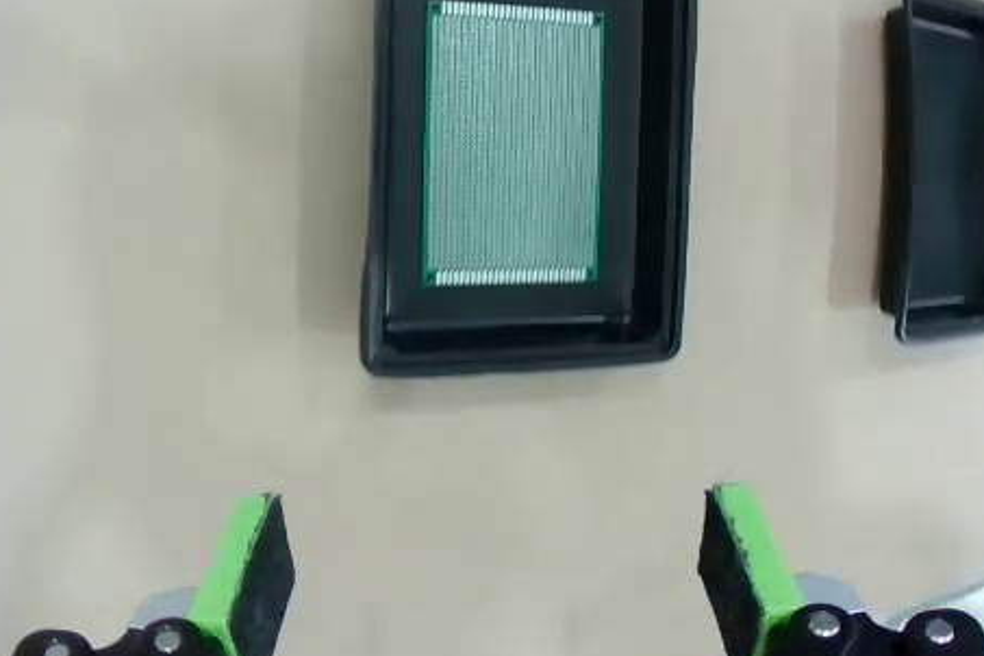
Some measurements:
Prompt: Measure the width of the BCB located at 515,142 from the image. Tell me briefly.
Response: To fit around the BCB located at 515,142, the fingers should spread 7.9 cm.

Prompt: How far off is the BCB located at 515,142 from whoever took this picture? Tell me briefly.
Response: The depth of the BCB located at 515,142 is 33.4 cm.

